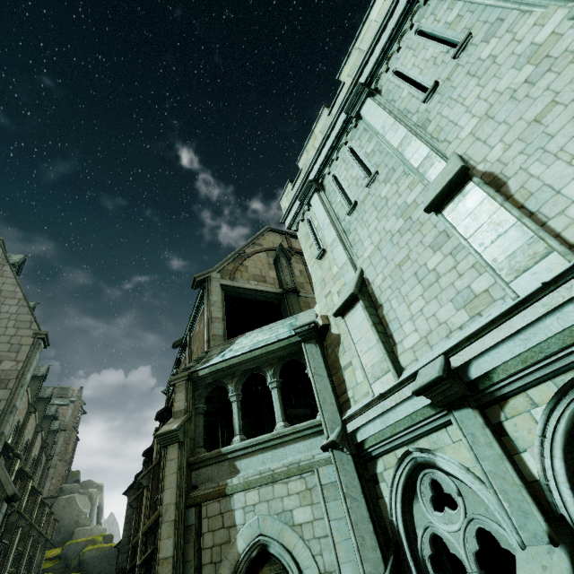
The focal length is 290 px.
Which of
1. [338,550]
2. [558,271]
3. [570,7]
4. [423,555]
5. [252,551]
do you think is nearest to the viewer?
[558,271]

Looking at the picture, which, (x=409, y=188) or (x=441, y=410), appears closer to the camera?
(x=441, y=410)

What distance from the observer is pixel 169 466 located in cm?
790

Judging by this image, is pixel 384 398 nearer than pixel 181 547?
Yes

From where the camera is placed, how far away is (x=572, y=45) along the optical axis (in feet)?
14.5

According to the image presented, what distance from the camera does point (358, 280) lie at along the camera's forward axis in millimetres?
7555

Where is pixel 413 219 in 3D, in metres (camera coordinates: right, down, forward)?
(2.96, -1.58, 6.68)

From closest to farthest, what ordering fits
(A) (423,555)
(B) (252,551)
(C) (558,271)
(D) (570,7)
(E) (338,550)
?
1. (C) (558,271)
2. (D) (570,7)
3. (A) (423,555)
4. (E) (338,550)
5. (B) (252,551)

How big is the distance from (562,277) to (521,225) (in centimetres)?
96

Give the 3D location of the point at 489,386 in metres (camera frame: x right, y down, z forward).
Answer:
(3.09, 1.52, 4.39)

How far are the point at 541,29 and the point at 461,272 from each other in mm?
4329

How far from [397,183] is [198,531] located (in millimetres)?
10107

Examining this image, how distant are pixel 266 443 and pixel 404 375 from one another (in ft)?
14.4

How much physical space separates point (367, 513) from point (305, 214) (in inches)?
391

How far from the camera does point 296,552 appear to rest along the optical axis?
20.4ft

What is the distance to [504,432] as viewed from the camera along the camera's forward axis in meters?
4.33

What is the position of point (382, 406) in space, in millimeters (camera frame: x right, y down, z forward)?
(1999, 2506, 6008)

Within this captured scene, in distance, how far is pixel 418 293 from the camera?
6.10m

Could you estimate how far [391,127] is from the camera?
775cm

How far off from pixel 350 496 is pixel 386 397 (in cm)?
230

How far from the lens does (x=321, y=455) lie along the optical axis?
723 centimetres

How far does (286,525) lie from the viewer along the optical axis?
21.5 feet

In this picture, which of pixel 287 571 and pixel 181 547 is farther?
pixel 181 547
